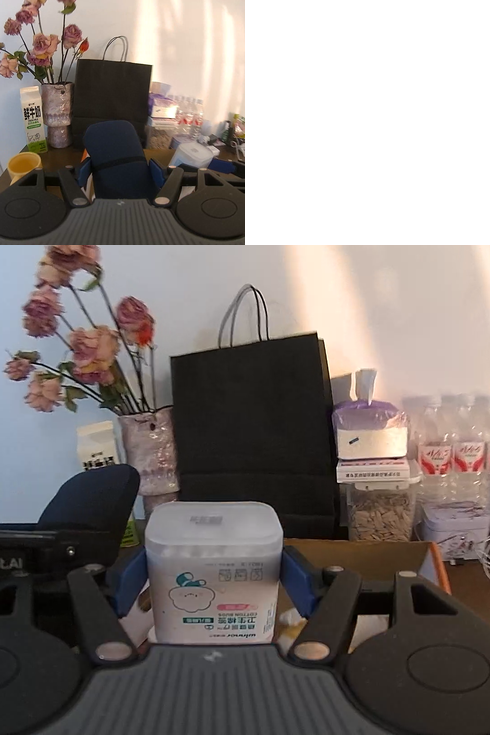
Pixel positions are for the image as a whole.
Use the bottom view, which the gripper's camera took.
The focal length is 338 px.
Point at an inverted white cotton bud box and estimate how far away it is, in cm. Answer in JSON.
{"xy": [213, 568], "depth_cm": 11.8}
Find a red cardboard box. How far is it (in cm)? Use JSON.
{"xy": [435, 556], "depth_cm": 29.7}
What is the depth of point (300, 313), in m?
0.52
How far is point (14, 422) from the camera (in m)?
0.94
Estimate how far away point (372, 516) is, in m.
0.44
